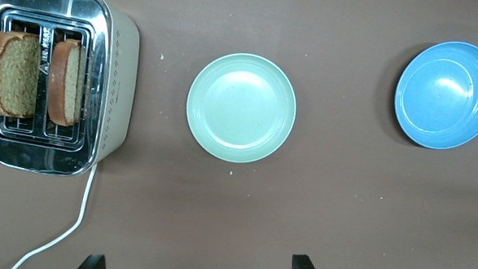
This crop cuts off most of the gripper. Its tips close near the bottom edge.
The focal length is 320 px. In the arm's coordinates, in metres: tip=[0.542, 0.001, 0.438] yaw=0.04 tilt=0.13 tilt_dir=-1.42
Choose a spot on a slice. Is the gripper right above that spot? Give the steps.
Slice: pixel (11, 53)
Spot straight below the gripper: (210, 123)
Error right in the image: about -0.229 m
Error up in the image: about 0.122 m
Image right, in the arm's axes = (cos(yaw), sin(yaw)) = (cos(0.04), sin(0.04)) = (0.999, 0.040)
Image up, in the arm's axes = (-sin(yaw), cos(yaw)) = (-0.040, 0.999)
Move = error right * image right + error up * image up = -0.229 * (0.999, 0.040) + 0.122 * (-0.040, 0.999) = (-0.234, 0.113) m
Goal = tip + move = (0.542, 0.001) + (-0.234, 0.113) = (0.308, 0.114) m
Length of the move = sqrt((-0.234)^2 + 0.113^2) = 0.260 m
Lined up (within 0.02 m)? 0.260 >= 0.02, so no
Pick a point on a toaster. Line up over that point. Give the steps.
Toaster: pixel (48, 7)
Spot straight below the gripper: (210, 123)
Error right in the image: about -0.190 m
Error up in the image: about 0.177 m
Image right, in the arm's axes = (cos(yaw), sin(yaw)) = (cos(0.04), sin(0.04)) = (0.999, 0.040)
Image up, in the arm's axes = (-sin(yaw), cos(yaw)) = (-0.040, 0.999)
Move = error right * image right + error up * image up = -0.190 * (0.999, 0.040) + 0.177 * (-0.040, 0.999) = (-0.197, 0.169) m
Goal = tip + move = (0.542, 0.001) + (-0.197, 0.169) = (0.345, 0.170) m
Length of the move = sqrt((-0.197)^2 + 0.169^2) = 0.260 m
Already lined up (within 0.02 m)? 0.260 >= 0.02, so no
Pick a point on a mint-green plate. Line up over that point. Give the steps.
Mint-green plate: pixel (242, 106)
Spot straight below the gripper: (210, 123)
Error right in the image: about 0.059 m
Error up in the image: about 0.031 m
Image right, in the arm's axes = (cos(yaw), sin(yaw)) = (cos(0.04), sin(0.04)) = (0.999, 0.040)
Image up, in the arm's axes = (-sin(yaw), cos(yaw)) = (-0.040, 0.999)
Move = error right * image right + error up * image up = 0.059 * (0.999, 0.040) + 0.031 * (-0.040, 0.999) = (0.058, 0.033) m
Goal = tip + move = (0.542, 0.001) + (0.058, 0.033) = (0.600, 0.034) m
Length of the move = sqrt(0.058^2 + 0.033^2) = 0.067 m
Already lined up (within 0.02 m)? 0.067 >= 0.02, so no
